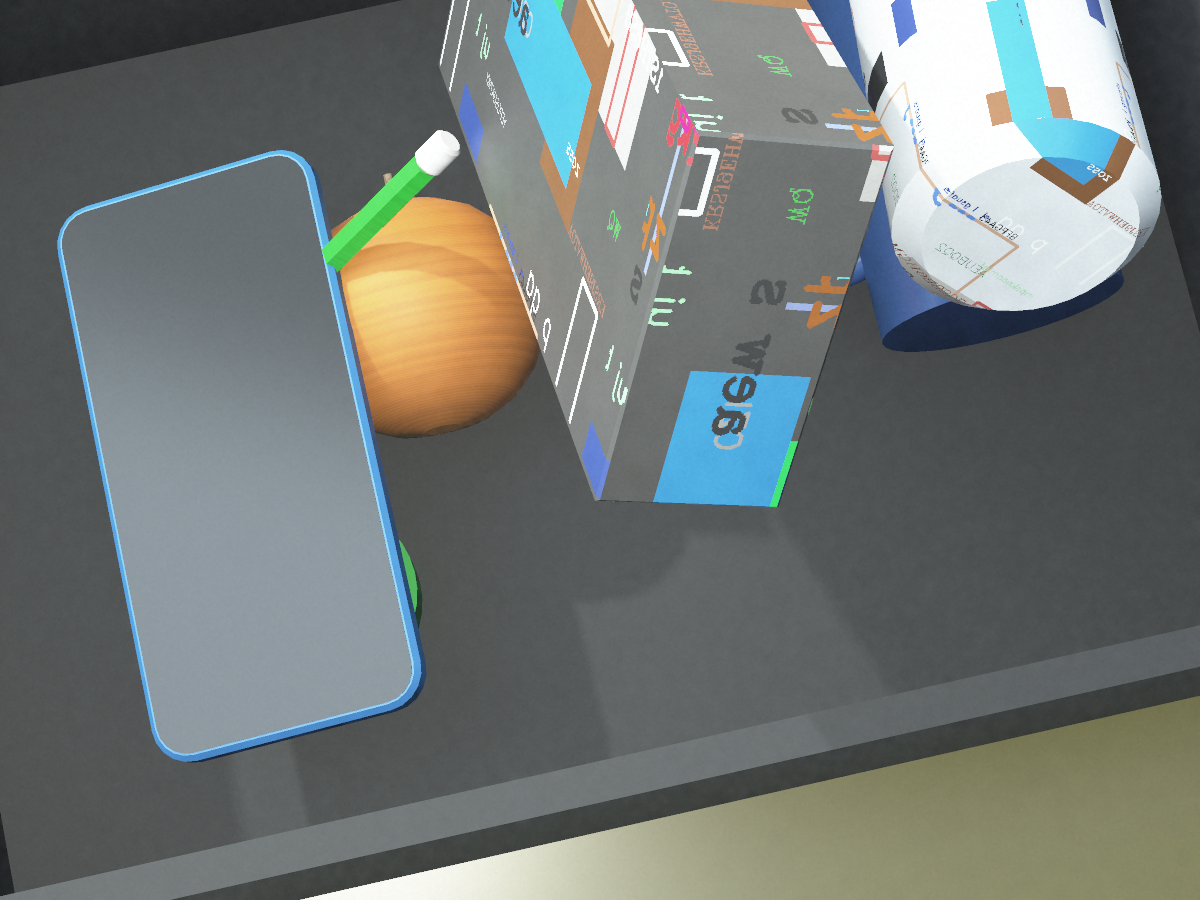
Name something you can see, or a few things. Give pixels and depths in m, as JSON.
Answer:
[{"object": "box", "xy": [672, 222], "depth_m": 0.525}]

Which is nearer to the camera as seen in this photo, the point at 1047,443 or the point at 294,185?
the point at 294,185

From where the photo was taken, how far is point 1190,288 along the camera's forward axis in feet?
2.503

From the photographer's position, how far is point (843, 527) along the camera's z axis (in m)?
0.753

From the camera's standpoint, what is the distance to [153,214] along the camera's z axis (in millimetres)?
710

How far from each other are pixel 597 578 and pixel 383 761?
7.9 cm

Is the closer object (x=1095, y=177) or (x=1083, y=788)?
(x=1095, y=177)

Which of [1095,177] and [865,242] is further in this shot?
[865,242]

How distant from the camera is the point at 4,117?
779mm

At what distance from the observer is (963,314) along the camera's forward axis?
0.721 m

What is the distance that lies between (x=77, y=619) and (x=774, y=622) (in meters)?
0.197

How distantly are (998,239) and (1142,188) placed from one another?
0.110 feet

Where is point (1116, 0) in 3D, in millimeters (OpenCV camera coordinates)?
(150, -131, 774)

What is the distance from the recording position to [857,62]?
72.1 centimetres

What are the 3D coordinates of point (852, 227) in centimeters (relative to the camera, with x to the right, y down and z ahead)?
(5.1, -4.5, 53.5)

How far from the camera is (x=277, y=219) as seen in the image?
702 millimetres

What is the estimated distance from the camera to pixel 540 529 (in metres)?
0.754

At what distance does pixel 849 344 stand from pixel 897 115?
164 millimetres
